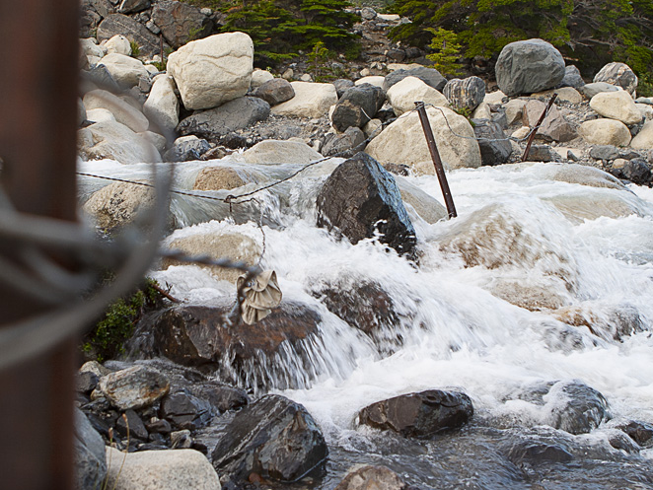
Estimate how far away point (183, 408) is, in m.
4.434
